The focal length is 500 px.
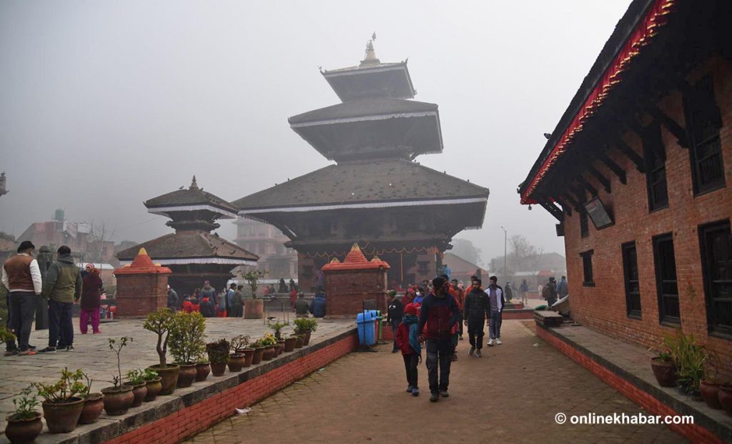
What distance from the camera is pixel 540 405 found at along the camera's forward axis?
6.83 meters

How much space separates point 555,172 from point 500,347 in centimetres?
462

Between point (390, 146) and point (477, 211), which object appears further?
point (390, 146)

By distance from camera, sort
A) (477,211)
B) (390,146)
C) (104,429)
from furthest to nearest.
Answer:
(390,146)
(477,211)
(104,429)

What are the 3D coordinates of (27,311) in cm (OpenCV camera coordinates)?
(-545, 144, 802)

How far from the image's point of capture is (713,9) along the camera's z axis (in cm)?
500

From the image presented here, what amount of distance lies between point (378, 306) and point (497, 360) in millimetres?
5189

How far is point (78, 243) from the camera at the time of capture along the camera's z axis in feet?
256

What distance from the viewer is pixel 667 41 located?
540cm

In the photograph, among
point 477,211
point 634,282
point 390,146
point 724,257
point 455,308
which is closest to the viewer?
point 724,257

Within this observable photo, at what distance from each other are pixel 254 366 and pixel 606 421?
4.64 m

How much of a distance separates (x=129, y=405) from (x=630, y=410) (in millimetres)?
5765

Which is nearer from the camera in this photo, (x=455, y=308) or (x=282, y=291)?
(x=455, y=308)

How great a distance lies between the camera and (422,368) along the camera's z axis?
10008mm

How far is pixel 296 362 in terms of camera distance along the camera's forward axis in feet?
28.3

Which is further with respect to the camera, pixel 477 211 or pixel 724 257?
pixel 477 211

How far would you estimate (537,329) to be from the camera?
15.4 m

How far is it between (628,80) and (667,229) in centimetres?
249

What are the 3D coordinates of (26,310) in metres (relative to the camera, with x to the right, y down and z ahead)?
(-5.46, 1.42, 8.00)

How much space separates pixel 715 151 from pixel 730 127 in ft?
2.48

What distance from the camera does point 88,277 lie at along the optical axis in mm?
10930

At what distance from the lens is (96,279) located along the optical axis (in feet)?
36.2

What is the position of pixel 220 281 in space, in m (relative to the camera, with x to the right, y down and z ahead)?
(-7.80, 3.18, 26.72)
